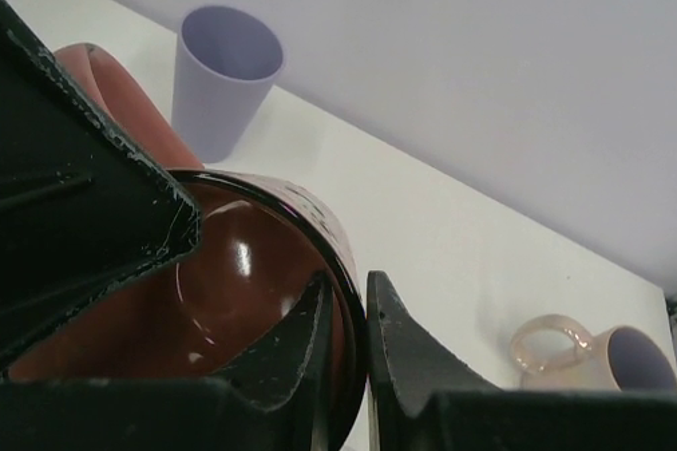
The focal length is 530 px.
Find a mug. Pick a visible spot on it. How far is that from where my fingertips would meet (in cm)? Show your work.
Where the fingertips would meet: pixel (352, 281), depth ~ 14.9 cm
Mug: pixel (620, 359), depth ~ 46.8 cm
Ahead = object depth - fingertip depth = 46.8 - 14.9 = 31.9 cm
Right of the fingertips ~ 23.3 cm
Down from the fingertips ~ 11.4 cm
Straight-line distance = sqrt(ahead**2 + right**2 + down**2) = sqrt(31.9**2 + 23.3**2 + 11.4**2) = 41.1 cm
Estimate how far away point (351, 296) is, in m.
0.122
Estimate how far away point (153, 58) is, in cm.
54.1
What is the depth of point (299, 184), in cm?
53.8
